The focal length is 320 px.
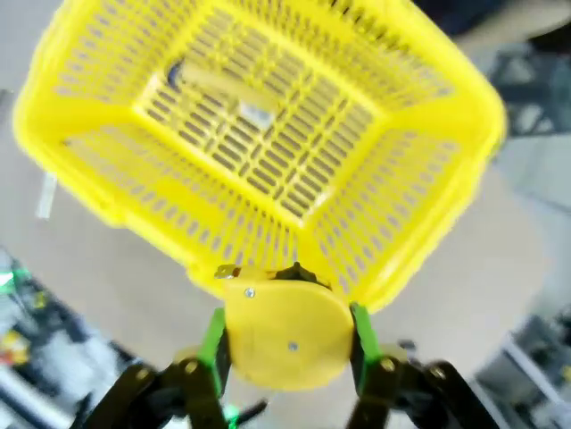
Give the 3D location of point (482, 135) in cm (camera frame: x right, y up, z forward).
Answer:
(16.0, 7.1, 22.4)

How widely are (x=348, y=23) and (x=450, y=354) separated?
1.855 ft

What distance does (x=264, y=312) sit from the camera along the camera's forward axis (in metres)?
0.116

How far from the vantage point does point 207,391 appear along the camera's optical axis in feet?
0.275

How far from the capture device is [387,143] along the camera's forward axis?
359mm

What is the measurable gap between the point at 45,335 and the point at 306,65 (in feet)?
2.714

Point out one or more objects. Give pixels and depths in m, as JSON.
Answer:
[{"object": "basket", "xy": [419, 215], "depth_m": 0.250}]

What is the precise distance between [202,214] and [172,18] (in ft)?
0.765

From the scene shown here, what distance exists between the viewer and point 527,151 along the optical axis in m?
1.356

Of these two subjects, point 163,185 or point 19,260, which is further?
point 19,260

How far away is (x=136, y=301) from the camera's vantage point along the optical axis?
0.462m

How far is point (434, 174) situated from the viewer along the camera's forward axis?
0.857ft

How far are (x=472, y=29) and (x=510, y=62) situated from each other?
1104mm

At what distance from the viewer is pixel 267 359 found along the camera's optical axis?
124mm

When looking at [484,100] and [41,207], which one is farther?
[41,207]

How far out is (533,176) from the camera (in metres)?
1.400

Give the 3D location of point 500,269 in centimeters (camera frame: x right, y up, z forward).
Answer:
(37.5, -8.1, 47.3)

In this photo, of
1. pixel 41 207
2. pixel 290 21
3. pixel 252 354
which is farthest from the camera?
pixel 41 207
